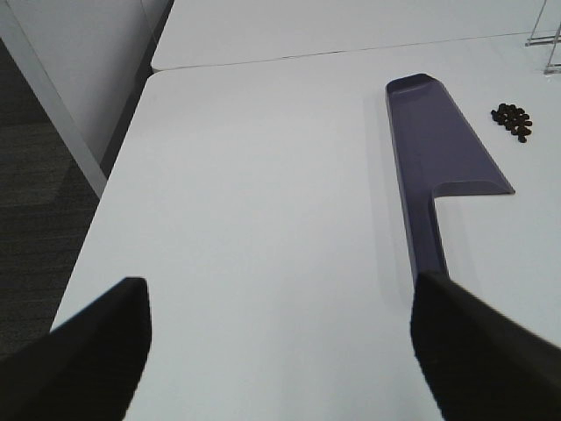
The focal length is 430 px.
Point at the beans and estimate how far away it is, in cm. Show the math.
Location: (512, 120)
Opposite edges: (498, 106), (531, 133)
Size in the image = √((531 - 498)² + (133 - 106)²) = 43 px
True size ≈ 5.5 cm
Distance from the camera = focal length × true size / size in the image = 430 × 5.5 / 43 = 55.0 cm
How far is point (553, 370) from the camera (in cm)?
7.3
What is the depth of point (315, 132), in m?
0.555
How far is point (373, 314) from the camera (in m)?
0.376
